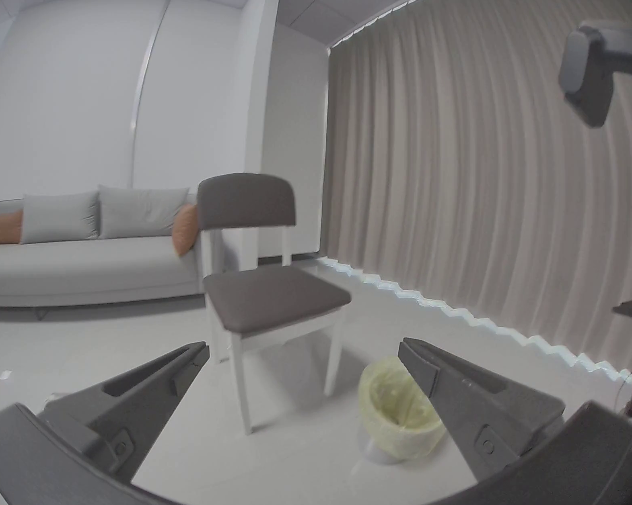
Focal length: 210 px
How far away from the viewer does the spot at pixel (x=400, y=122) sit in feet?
5.3

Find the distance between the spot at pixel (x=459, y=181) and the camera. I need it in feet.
4.4

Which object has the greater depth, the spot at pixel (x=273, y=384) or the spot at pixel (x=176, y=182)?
spot at pixel (x=176, y=182)

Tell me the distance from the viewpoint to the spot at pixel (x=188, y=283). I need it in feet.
3.6

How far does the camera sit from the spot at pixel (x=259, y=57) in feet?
3.5

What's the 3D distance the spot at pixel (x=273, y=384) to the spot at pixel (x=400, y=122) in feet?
6.9

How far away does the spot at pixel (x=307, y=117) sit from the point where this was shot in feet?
7.2

